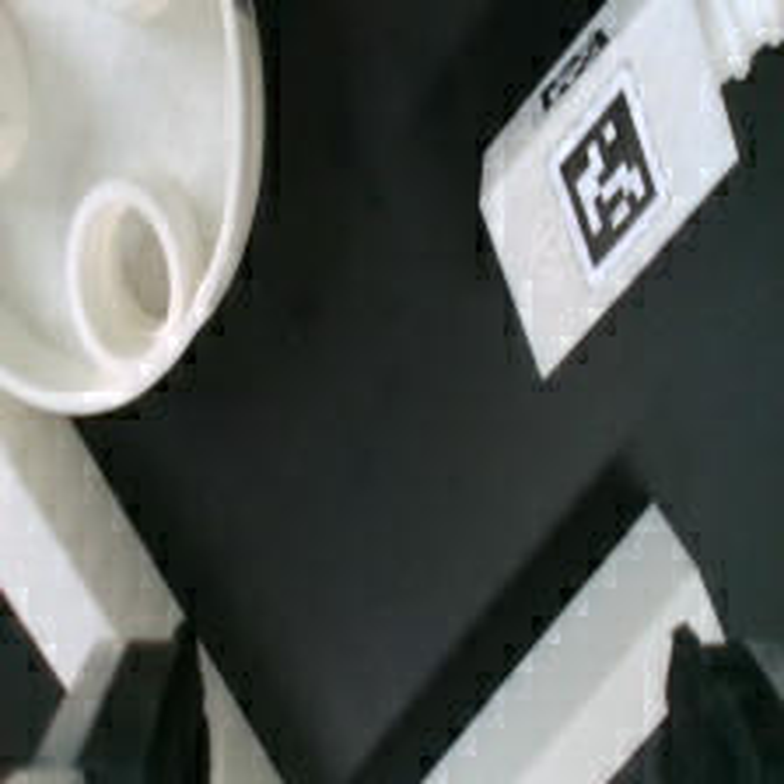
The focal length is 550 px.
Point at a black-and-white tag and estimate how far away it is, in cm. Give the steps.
Location: (607, 176)
Edges: (557, 194), (656, 161)
Apparent span = √((656 − 557)² + (194 − 161)²) = 104 px
Real span ≈ 2.7 cm
Distance = focal length × real span / apparent span = 550 × 2.7 / 104 = 14.3 cm
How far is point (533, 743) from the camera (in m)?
0.19
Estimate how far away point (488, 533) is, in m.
0.21
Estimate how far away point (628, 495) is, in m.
0.21
